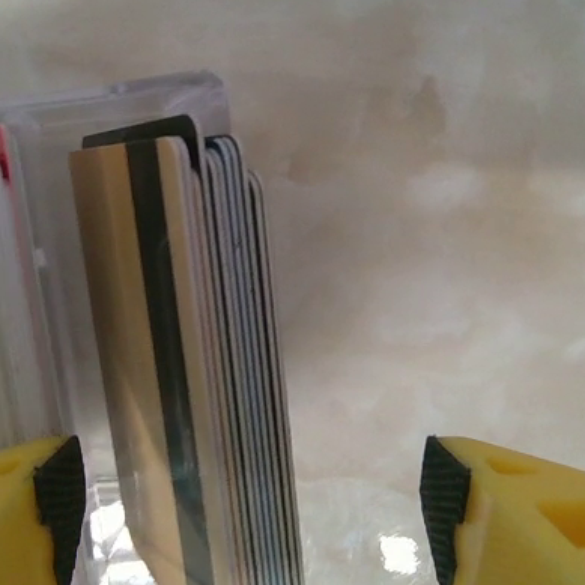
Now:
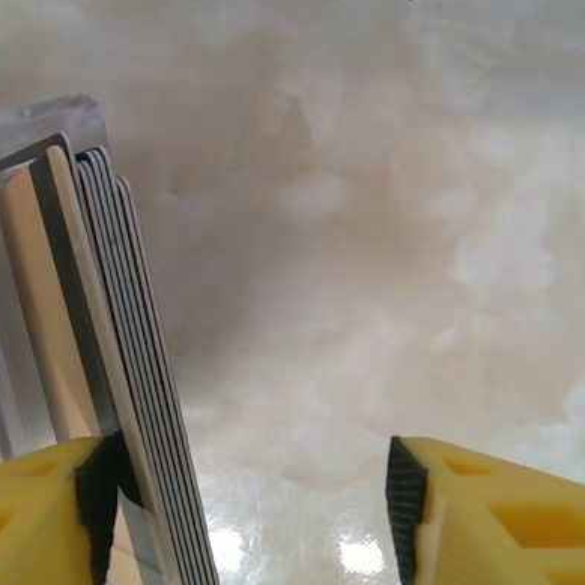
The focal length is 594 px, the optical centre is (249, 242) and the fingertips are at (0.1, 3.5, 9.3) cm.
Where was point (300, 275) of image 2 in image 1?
[422, 273]
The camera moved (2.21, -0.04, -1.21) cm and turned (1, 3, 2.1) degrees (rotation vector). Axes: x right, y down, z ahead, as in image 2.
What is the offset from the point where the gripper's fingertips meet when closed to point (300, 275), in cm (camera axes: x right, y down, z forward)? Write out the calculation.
Same point in image 1: (422, 273)
Lens distortion: small
Without the rotation = (422, 273) rotated by (-1, -3, -2.1) degrees = (390, 277)
Parallax in x = 390 − 300 = 90 px
Pixels from centre = 390 − 249 = 141 px
Depth = (focal length × move right − pixels from centre × move ahead) / parallax = (594 × 2.21 − 141 × (-1.21)) / 90 = (1312.74 − (-170.61)) / 90 = 1483.35 / 90 = 16.5 cm
Right of the camera = (x − centre x) × depth / focal length = (300 − 249) × 16.5 / 594 = 1.4 cm
Down from the camera = (y − centre y) × depth / focal length = (275 − 242) × 16.5 / 594 = 0.9 cm
From the fingertips = (right, down, depth) − fingertips = (1.4, 0.9, 16.5) − (0.1, 3.5, 9.3) = (1.3, -2.6, 7.2) cm
Between the fingers? no
